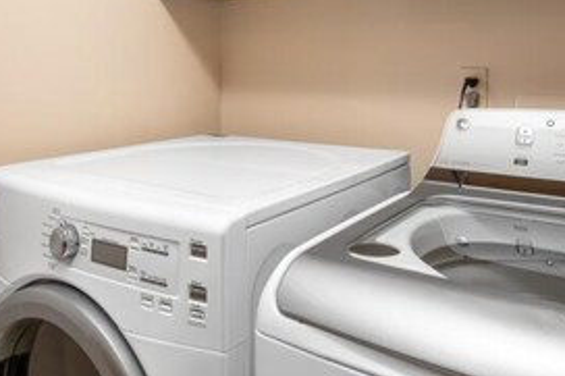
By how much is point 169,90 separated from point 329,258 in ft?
3.72

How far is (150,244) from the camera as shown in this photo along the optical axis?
0.92 metres

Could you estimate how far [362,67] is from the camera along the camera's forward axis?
1.63 metres

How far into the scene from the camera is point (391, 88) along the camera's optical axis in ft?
5.20

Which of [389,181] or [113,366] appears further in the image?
[389,181]

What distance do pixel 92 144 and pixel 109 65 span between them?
0.23 metres

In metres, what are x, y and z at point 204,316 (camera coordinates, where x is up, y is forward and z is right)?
(-0.18, 0.87, -0.11)

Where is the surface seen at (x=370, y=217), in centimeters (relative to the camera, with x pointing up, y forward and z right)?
(-4, 98, 16)

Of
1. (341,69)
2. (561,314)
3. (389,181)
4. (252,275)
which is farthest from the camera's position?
(341,69)

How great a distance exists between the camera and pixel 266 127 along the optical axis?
6.11 ft

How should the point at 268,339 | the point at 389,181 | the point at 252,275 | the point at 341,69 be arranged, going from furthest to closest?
the point at 341,69 → the point at 389,181 → the point at 252,275 → the point at 268,339

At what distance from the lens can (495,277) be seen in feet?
2.69

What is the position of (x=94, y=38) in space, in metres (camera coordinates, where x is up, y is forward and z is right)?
(0.42, 1.50, -0.52)

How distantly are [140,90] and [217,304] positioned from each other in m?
0.98

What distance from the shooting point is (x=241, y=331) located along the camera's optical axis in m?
0.89

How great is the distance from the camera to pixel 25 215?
3.64 ft

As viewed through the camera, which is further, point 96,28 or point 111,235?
point 96,28

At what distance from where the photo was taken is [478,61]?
1423 millimetres

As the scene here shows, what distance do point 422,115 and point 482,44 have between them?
26 cm

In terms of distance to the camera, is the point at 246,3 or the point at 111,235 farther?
the point at 246,3

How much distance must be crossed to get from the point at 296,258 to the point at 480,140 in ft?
1.86

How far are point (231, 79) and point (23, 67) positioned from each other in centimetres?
74

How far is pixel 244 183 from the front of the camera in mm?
1083
